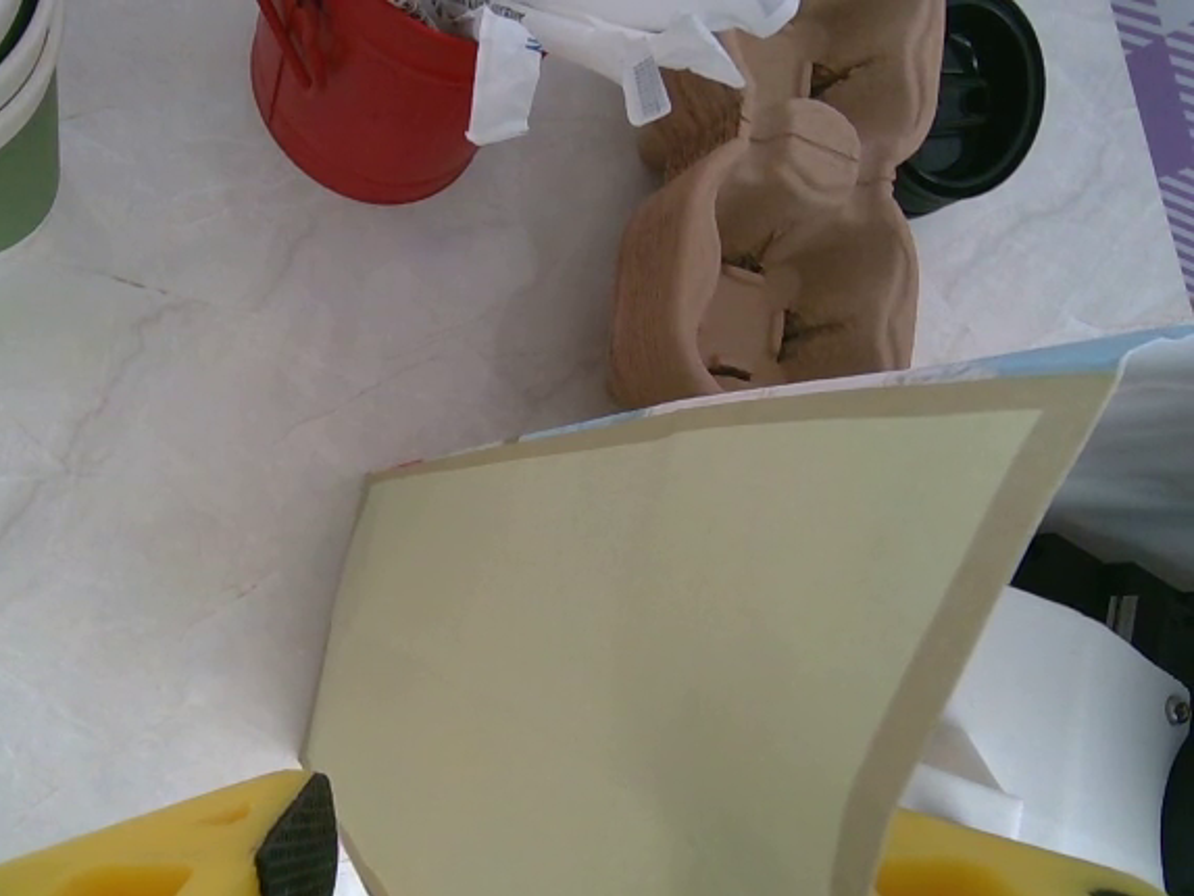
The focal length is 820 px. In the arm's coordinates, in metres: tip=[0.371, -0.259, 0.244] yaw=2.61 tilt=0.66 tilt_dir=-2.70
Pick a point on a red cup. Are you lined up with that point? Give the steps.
Red cup: at (359, 115)
Where the gripper would land, going straight down: (273, 646)
Error right in the image ≈ 0.015 m
Error up in the image ≈ 0.169 m
Image right, in the arm's axes = (cos(yaw), sin(yaw)) = (cos(2.61), sin(2.61)) = (-0.862, 0.507)
Image up, in the arm's axes = (-sin(yaw), cos(yaw)) = (-0.507, -0.862)
Move = error right × image right + error up × image up = 0.015 × (-0.862, 0.507) + 0.169 × (-0.507, -0.862) = (-0.099, -0.138) m
Target = tip + move = (0.371, -0.259) + (-0.099, -0.138) = (0.272, -0.397) m
Distance to move = √((-0.099)² + (-0.138)²) = 0.170 m
Lined up (within 0.02 m)? 0.170 ≥ 0.02, so no
